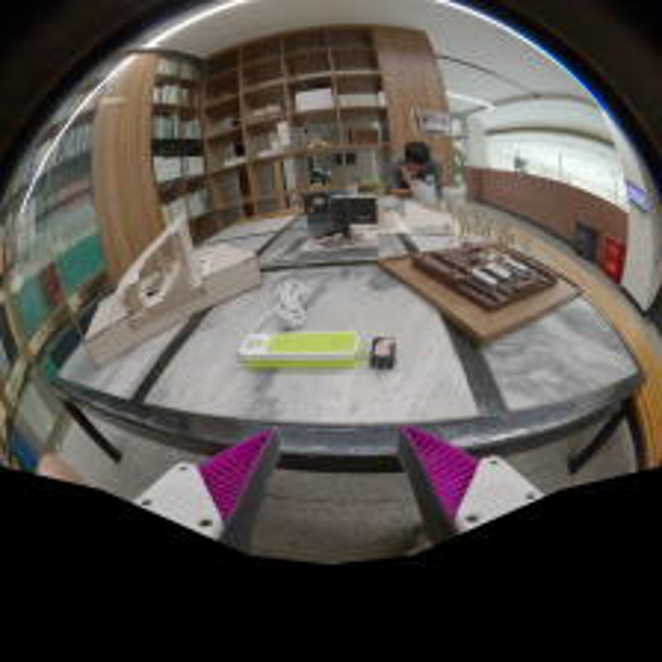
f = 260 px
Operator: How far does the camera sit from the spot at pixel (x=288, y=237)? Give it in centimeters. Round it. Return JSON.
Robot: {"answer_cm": 116}
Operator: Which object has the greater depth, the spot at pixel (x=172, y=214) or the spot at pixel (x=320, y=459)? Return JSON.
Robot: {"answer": "spot at pixel (x=172, y=214)"}
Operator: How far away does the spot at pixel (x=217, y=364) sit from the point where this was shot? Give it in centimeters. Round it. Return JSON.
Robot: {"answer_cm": 44}
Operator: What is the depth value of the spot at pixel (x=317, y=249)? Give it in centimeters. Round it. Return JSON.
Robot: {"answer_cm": 92}
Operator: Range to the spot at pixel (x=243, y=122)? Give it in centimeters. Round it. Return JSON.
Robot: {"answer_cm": 209}
